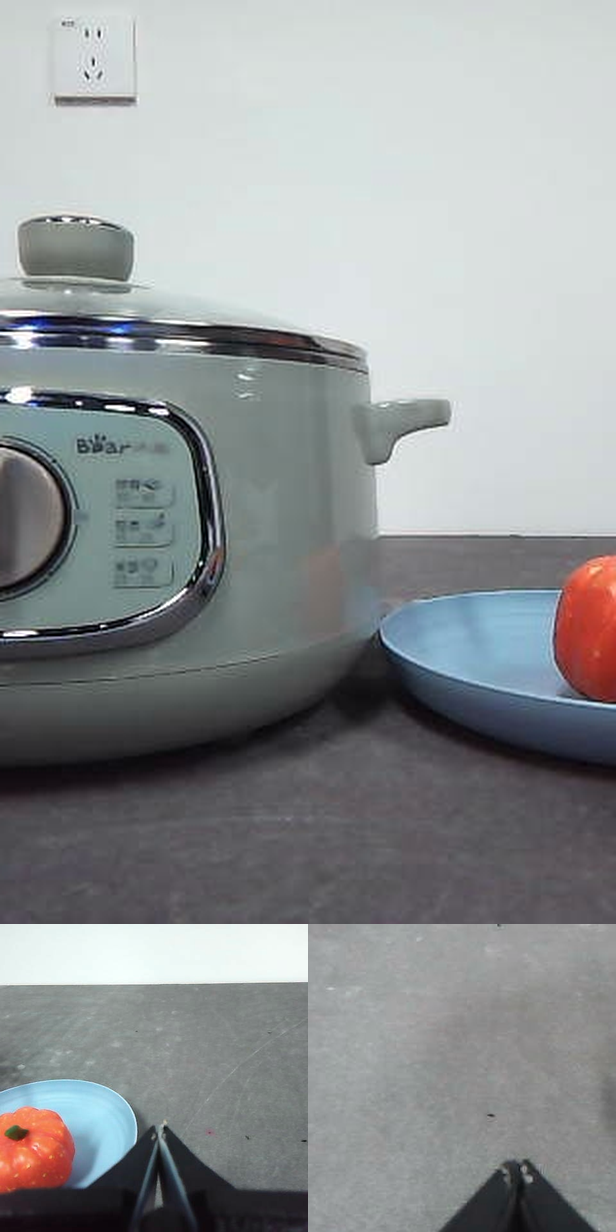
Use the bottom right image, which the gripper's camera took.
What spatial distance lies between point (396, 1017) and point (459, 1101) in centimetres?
9.2

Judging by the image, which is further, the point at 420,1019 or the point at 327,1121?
the point at 420,1019

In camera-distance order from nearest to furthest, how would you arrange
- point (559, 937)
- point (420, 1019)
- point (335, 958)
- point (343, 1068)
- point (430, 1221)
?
point (430, 1221)
point (343, 1068)
point (420, 1019)
point (335, 958)
point (559, 937)

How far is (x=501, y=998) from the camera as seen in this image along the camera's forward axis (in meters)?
0.399

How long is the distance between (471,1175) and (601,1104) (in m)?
0.089

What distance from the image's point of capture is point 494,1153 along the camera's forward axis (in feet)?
0.934

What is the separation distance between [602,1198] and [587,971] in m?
0.220

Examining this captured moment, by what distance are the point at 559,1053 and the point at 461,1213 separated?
25.6 centimetres

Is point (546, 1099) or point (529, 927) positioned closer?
point (546, 1099)

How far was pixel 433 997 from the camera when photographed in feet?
1.304

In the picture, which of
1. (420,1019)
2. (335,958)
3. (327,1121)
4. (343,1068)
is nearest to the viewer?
(327,1121)

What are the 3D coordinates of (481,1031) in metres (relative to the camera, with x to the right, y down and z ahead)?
(0.013, -0.030, 0.367)

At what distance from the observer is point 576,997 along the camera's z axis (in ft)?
1.314

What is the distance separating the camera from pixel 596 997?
0.401m

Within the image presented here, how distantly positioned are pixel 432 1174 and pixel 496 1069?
8.7cm

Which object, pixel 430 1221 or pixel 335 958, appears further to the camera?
pixel 335 958

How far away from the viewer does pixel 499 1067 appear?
338mm

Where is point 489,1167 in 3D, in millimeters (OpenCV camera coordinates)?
(13, 43, 278)

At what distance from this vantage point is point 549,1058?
0.345 m

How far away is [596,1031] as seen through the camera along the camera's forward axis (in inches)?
14.49

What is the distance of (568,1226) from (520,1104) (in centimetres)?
21.7

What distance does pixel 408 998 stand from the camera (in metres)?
0.397

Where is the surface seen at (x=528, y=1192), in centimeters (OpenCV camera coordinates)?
(1.3, 2.2, 11.2)
